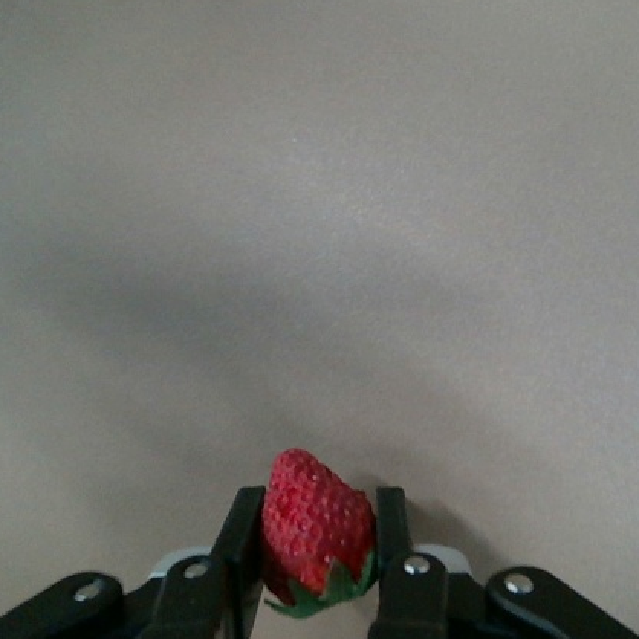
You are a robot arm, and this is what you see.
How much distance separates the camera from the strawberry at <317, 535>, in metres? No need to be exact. 0.13 metres.
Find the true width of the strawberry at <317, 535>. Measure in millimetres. 26 millimetres.
